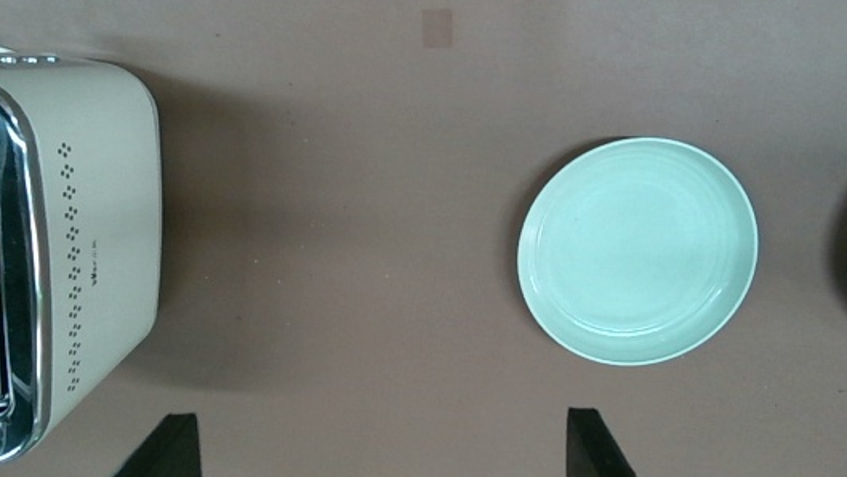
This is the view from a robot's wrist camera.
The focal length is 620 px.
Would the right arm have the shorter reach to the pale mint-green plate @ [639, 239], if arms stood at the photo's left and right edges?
yes
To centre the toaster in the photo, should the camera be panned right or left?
left
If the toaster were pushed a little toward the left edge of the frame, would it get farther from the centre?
yes
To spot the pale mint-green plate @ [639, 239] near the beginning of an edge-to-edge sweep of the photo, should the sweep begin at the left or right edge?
right
